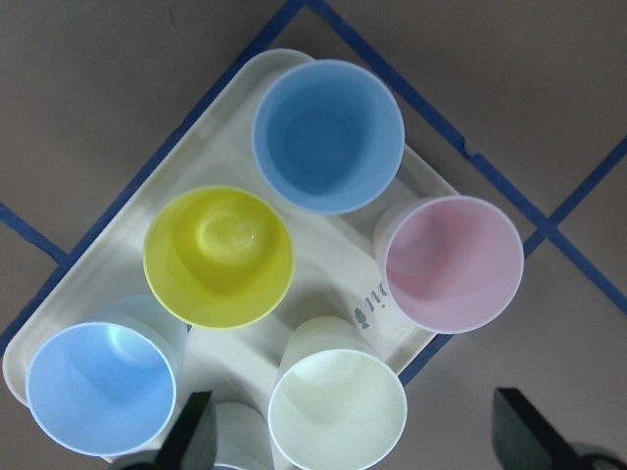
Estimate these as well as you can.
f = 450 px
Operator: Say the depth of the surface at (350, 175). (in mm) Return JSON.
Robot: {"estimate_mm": 283}
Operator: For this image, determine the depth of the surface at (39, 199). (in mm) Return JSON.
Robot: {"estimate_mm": 302}
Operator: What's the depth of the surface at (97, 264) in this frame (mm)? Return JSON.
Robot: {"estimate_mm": 309}
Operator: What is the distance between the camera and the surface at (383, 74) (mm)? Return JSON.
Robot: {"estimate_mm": 305}
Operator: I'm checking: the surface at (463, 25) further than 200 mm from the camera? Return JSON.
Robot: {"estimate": true}
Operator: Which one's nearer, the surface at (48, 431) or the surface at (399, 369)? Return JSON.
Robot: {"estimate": "surface at (48, 431)"}
